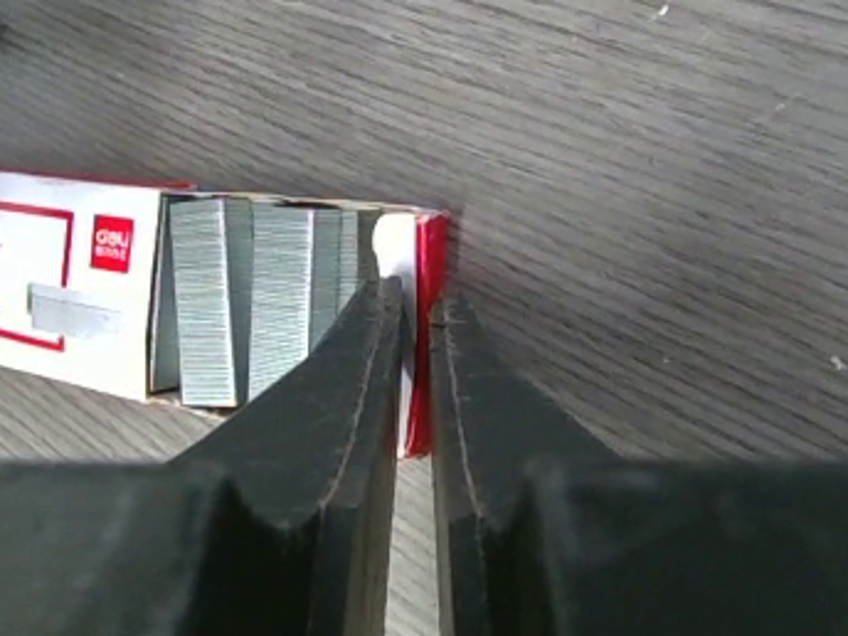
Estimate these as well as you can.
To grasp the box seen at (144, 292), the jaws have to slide left.
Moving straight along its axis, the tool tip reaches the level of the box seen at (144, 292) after 1.2 cm.
